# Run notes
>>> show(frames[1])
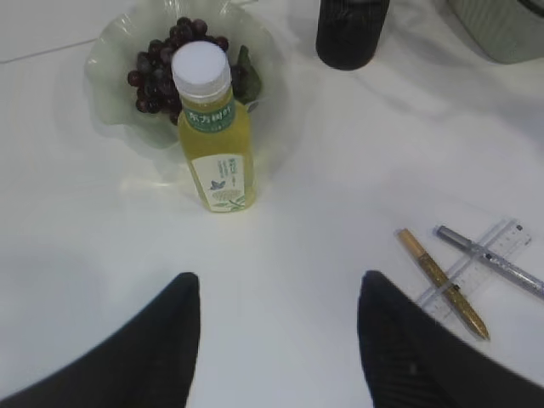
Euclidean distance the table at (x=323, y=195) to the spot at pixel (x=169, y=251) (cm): 18.0
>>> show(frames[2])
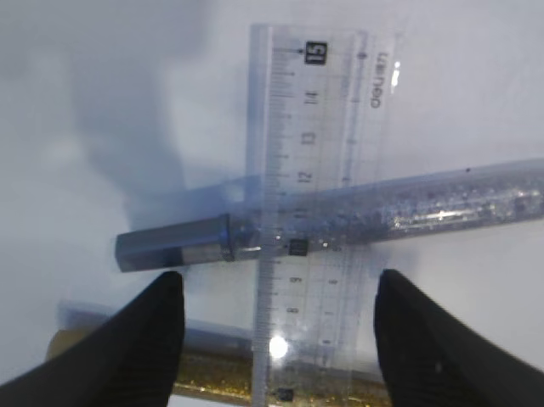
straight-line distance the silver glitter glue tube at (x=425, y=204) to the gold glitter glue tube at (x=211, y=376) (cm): 8.3
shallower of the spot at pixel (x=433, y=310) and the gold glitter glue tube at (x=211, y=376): spot at pixel (x=433, y=310)
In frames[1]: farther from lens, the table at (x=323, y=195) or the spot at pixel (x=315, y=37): spot at pixel (x=315, y=37)
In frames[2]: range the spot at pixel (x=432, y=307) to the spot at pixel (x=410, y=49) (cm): 6.4
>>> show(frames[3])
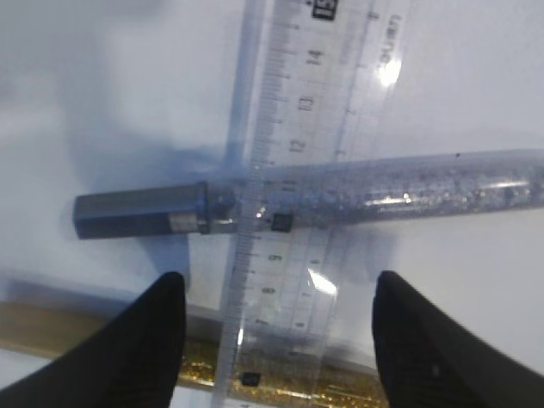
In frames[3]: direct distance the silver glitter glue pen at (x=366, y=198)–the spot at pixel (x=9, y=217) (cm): 9.3
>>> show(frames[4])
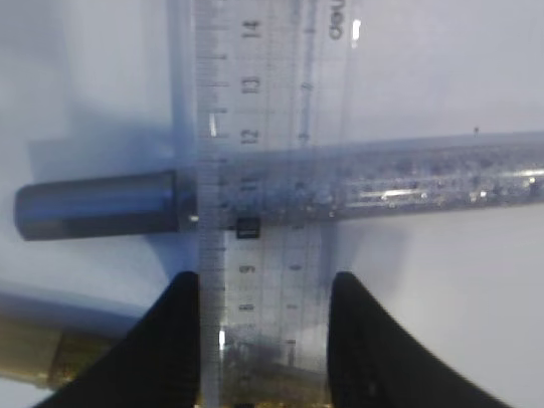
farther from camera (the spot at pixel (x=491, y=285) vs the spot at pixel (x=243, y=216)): spot at pixel (x=491, y=285)
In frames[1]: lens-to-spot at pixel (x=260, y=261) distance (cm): 43.8
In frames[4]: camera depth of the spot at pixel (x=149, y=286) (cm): 12.2
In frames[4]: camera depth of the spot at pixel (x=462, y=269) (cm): 12.9
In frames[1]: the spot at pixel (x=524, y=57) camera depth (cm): 53.9
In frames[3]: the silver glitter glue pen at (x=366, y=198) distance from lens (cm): 10.9
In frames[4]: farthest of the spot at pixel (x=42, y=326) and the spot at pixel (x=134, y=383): spot at pixel (x=42, y=326)
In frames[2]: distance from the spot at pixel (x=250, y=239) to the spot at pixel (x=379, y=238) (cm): 3.6
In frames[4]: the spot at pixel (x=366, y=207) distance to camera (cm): 10.7
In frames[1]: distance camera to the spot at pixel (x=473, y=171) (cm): 48.5
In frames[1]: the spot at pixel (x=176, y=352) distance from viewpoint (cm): 9.3
